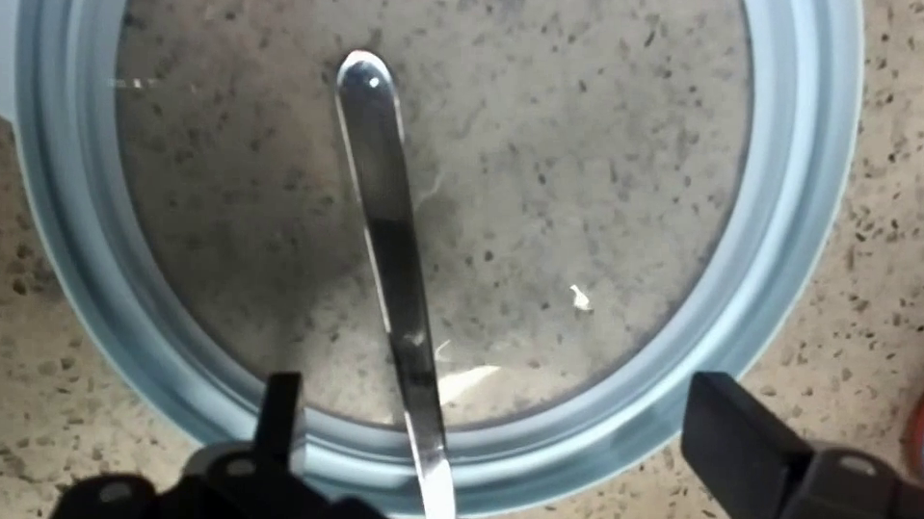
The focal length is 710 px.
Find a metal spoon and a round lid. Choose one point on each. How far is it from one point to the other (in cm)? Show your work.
Metal spoon: pixel (369, 113), depth ≈ 16.4 cm
Round lid: pixel (575, 89), depth ≈ 17.0 cm
Difference across the image ≈ 5.0 cm
Depth difference = 17.0 - 16.4 = 0.6 cm
Straight-line distance = sqrt(difference across the image^2 + depth difference^2) = sqrt(5.0^2 + 0.6^2) = 5.0 cm
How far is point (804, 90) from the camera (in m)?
0.173
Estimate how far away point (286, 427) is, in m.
0.132
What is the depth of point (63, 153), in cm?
14.9
